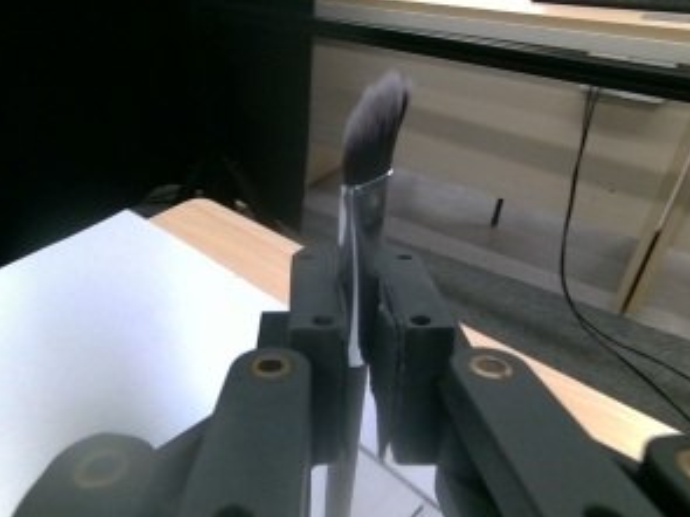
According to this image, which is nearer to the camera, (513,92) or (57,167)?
(57,167)

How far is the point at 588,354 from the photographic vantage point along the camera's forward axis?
137.4 cm

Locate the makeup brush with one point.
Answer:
(373, 150)

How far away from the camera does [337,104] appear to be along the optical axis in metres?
1.657

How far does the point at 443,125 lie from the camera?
58.25 inches

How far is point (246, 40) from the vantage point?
1168 mm

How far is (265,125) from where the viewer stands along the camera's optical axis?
1.310 meters

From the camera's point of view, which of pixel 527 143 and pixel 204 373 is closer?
pixel 204 373

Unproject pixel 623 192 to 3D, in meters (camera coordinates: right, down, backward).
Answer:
(0.688, -0.163, -1.308)

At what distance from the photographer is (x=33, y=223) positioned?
0.980 meters

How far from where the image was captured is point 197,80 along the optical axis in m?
1.220

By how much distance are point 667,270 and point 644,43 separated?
0.864m

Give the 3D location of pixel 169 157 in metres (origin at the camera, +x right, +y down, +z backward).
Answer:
(-0.445, -0.255, -1.255)

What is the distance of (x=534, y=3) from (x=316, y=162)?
0.962 metres

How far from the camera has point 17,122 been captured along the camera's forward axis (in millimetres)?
898

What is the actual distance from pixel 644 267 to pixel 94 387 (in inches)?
55.28

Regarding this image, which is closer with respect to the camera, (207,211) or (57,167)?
(207,211)

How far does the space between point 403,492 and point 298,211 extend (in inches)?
52.71
